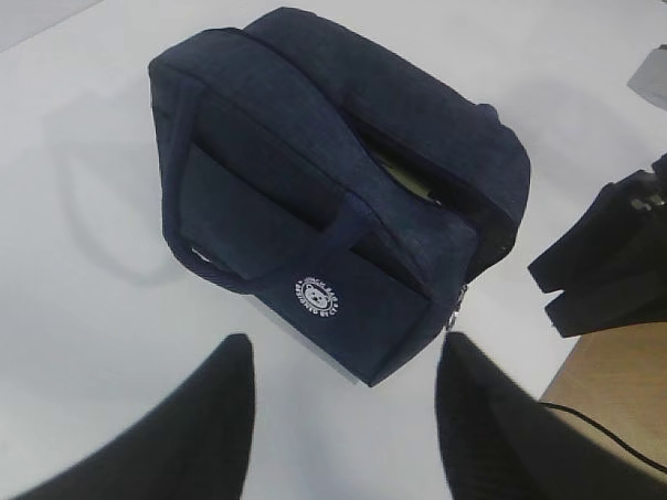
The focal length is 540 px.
From the viewpoint of this photo, the point at (405, 237) is 10 inches away.
From the viewpoint of this photo, the point at (221, 411) is 4 inches away.
From the viewpoint of this photo, the point at (473, 161) is 10 inches away.
From the viewpoint of this photo, the point at (95, 421) is 15 inches away.
